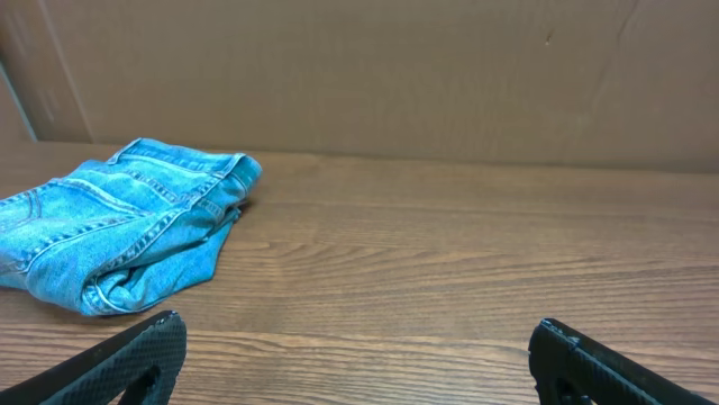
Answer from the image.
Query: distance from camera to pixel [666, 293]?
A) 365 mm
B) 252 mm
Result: A) 365 mm
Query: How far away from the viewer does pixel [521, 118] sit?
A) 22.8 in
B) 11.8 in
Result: A) 22.8 in
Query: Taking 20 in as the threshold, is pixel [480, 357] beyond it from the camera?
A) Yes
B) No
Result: B) No
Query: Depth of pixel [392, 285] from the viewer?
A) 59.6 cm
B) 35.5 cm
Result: B) 35.5 cm
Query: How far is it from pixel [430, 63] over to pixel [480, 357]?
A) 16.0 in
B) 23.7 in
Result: A) 16.0 in
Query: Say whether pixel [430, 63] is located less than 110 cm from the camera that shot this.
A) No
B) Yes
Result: B) Yes
